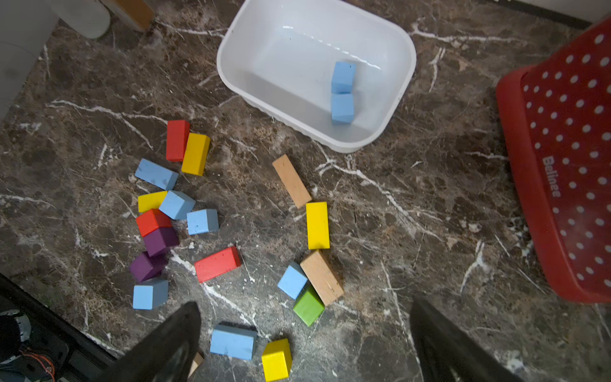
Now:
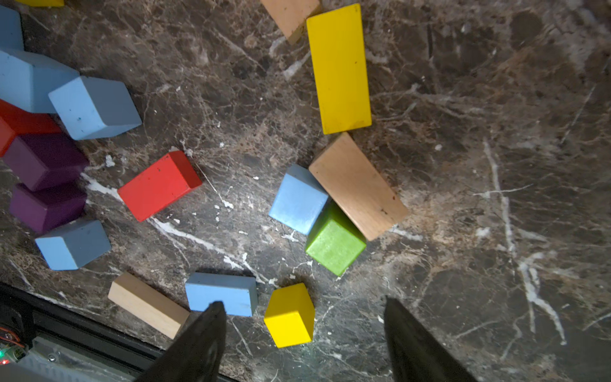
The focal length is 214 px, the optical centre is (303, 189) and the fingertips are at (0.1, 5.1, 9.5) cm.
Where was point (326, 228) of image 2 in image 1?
[305, 296]
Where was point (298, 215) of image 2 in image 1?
[292, 287]
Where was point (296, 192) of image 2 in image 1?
[292, 274]
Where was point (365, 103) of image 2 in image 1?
[327, 238]
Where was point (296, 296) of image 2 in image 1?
[282, 344]
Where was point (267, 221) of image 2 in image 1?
[272, 292]
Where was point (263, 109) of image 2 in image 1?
[281, 232]
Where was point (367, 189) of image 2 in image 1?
[325, 278]
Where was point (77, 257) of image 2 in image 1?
[153, 301]
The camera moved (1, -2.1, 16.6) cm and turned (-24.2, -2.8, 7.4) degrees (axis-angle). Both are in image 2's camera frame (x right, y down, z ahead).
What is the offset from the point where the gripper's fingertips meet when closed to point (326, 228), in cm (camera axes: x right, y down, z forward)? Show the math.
Same point in image 1: (305, 296)
Lens distortion: small, but non-square pixels can throw off triangulation
Depth by eye ≈ 13.7 cm
Right of the camera ≈ 1.4 cm
Down from the camera ≈ 2.3 cm
From the fingertips = (right, down, depth) − fingertips = (1.4, 2.3, 13.7) − (0.1, 5.1, 9.5) = (1.3, -2.8, 4.2) cm
Between the fingers? no
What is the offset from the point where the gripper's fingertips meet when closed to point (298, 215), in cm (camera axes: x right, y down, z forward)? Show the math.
Same point in image 1: (292, 287)
Lens distortion: small, but non-square pixels can throw off triangulation
Depth by eye ≈ 13.7 cm
Right of the camera = (x − centre x) × depth ÷ focal length = (298 − 303) × 13.7 ÷ 214 = -0.3 cm
Down from the camera = (y − centre y) × depth ÷ focal length = (215 − 189) × 13.7 ÷ 214 = 1.7 cm
From the fingertips = (right, down, depth) − fingertips = (-0.3, 1.7, 13.7) − (0.1, 5.1, 9.5) = (-0.4, -3.4, 4.2) cm
Between the fingers? no
